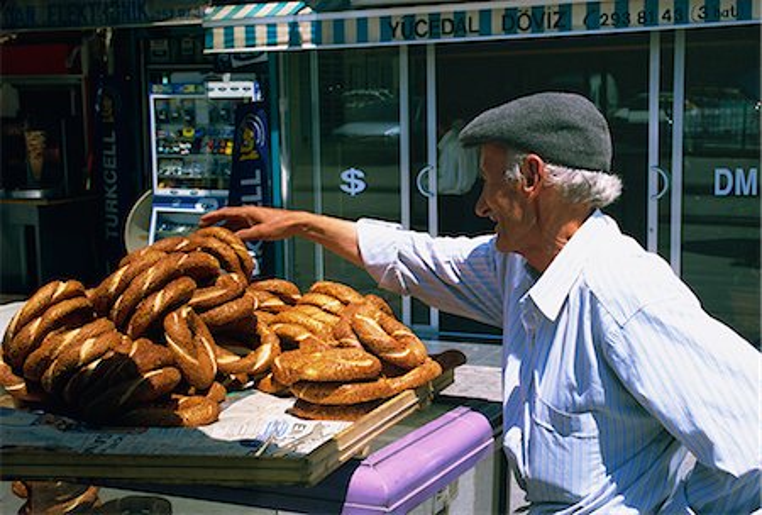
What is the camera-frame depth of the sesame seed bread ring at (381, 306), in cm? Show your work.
Edges: (365, 294), (394, 315)
True span across the view ≈ 10.3 cm
Span in the image = √((394 - 365)² + (315 - 294)²) = 36 px
Focal length ≈ 1040 px
Depth = focal length × true span / span in the image = 1040 × 10.3 / 36 = 297.6 cm
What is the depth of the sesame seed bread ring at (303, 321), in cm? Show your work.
Edges: (275, 315), (332, 334)
True span across the view ≈ 16.5 cm
Span in the image = √((332 - 275)² + (334 - 315)²) = 60 px
Depth = focal length × true span / span in the image = 1040 × 16.5 / 60 = 286.0 cm
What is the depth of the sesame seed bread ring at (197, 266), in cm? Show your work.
Edges: (184, 254), (219, 274)
True span across the view ≈ 10.6 cm
Span in the image = √((219 - 184)² + (274 - 254)²) = 40 px
Depth = focal length × true span / span in the image = 1040 × 10.6 / 40 = 275.6 cm
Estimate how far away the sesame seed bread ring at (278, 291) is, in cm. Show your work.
Edges: (251, 282), (298, 300)
True span across the view ≈ 15.0 cm
Span in the image = √((298 - 251)² + (300 - 282)²) = 50 px
Depth = focal length × true span / span in the image = 1040 × 15.0 / 50 = 312.0 cm
